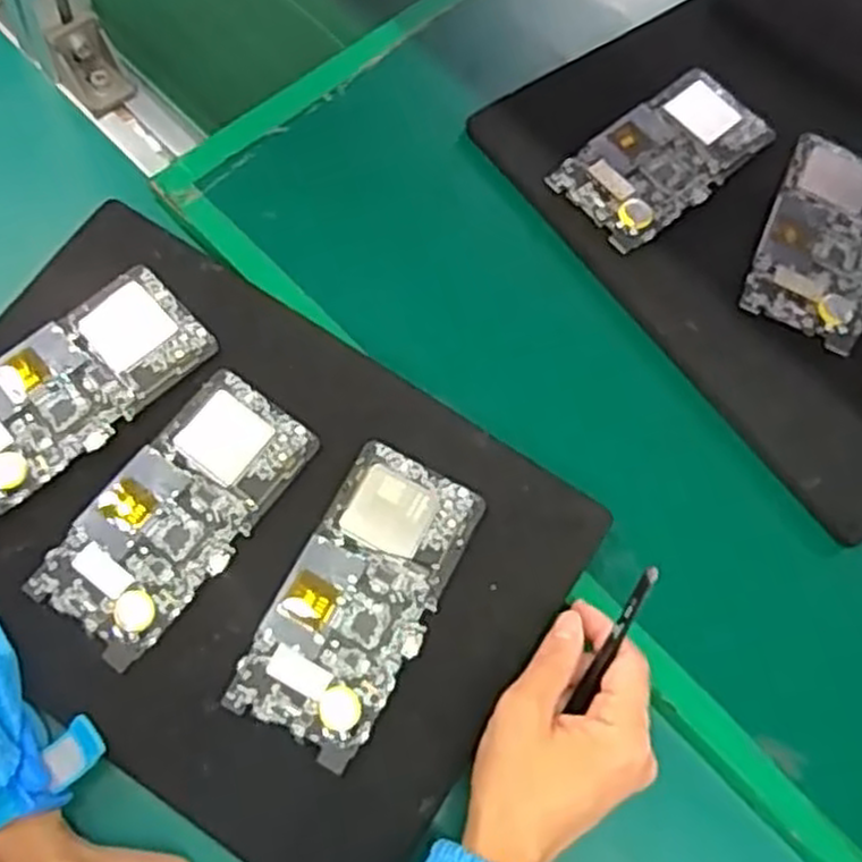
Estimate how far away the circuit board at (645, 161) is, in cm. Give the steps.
Endpoints: (588, 218), (739, 101)
Real span ≈ 12.2 cm
Span in the image = √((739 - 588)² + (218 - 101)²) = 191 px
Focal length ≈ 860 px
Distance from the camera = focal length · real span / span in the image = 860 · 12.2 / 191 = 54.9 cm
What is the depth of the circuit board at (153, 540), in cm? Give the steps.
Endpoints: (276, 404), (80, 624)
Real span ≈ 15.4 cm
Span in the image = √((276 - 80)² + (624 - 404)²) = 295 px
Distance from the camera = focal length · real span / span in the image = 860 · 15.4 / 295 = 44.9 cm
